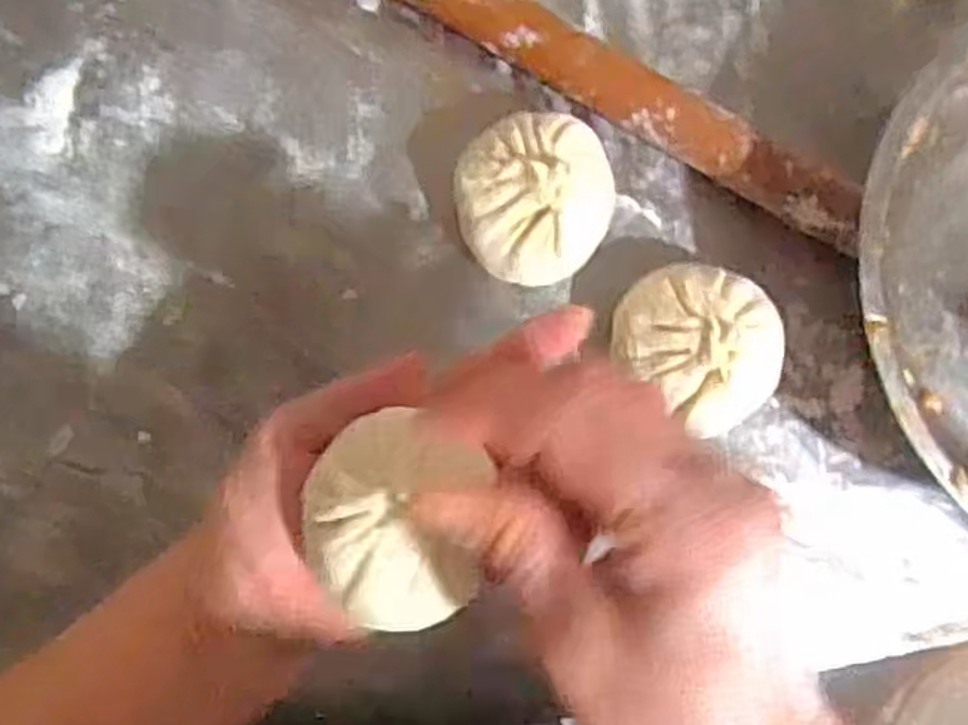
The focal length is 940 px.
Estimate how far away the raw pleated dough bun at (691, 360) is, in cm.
38.7
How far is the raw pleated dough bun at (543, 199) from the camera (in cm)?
38.9
